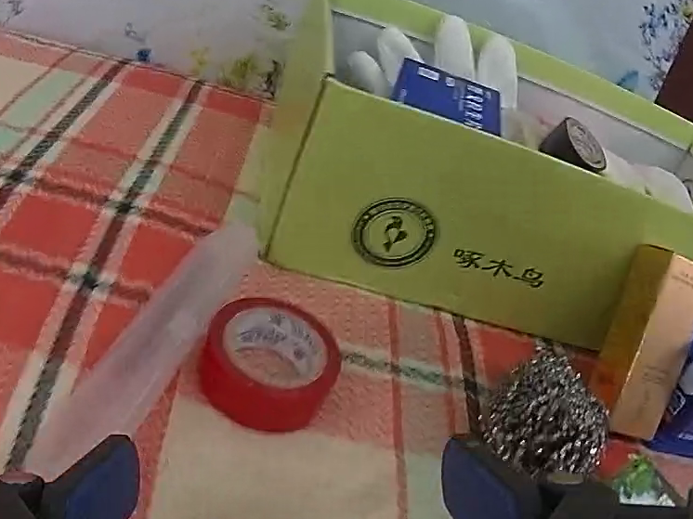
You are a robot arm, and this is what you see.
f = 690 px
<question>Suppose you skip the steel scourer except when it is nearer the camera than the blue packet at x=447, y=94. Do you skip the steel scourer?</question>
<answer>No.</answer>
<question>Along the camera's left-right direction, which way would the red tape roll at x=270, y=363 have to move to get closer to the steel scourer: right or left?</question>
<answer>Right.</answer>
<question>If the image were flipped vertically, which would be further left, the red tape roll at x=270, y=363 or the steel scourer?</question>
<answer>The red tape roll.</answer>
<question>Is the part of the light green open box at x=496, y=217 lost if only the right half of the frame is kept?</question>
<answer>No.</answer>
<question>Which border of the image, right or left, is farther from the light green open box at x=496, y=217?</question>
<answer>Left.</answer>
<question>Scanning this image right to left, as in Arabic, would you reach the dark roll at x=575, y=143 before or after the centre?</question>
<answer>Before.</answer>
